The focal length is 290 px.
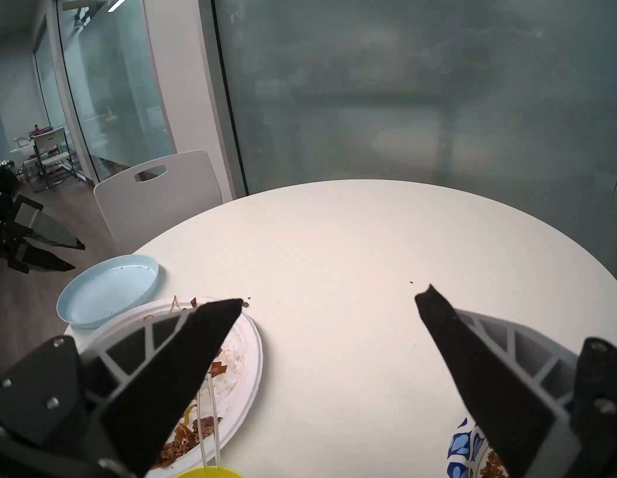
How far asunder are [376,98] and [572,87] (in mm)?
512

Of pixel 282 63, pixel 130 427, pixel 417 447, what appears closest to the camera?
pixel 130 427

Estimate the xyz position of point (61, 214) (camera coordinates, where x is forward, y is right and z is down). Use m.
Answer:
(2.973, -2.830, -0.265)

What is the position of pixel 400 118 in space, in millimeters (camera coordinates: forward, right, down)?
(804, 270, -358)

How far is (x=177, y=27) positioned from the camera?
1.092m

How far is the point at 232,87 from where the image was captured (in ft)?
3.774

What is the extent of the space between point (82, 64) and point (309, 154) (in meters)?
2.930

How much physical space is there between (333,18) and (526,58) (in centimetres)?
54.9

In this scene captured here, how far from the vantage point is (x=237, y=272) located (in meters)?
0.499

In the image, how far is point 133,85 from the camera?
1778mm

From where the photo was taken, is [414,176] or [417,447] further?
[414,176]

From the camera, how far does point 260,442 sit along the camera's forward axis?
26.1 centimetres

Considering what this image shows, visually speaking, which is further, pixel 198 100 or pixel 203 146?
pixel 203 146

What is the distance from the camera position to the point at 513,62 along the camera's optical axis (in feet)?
1.807

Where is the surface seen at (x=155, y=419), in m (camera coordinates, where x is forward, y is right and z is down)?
(0.068, -0.040, 0.046)

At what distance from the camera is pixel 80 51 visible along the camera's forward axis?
228.5 centimetres

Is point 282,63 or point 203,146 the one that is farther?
point 203,146

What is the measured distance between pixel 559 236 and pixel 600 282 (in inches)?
5.43

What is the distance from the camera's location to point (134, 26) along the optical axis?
1479mm

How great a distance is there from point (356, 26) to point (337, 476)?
0.975m

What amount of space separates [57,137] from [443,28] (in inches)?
200.39

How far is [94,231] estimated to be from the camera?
2482mm

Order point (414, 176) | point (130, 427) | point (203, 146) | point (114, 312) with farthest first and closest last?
point (203, 146) > point (414, 176) > point (114, 312) > point (130, 427)
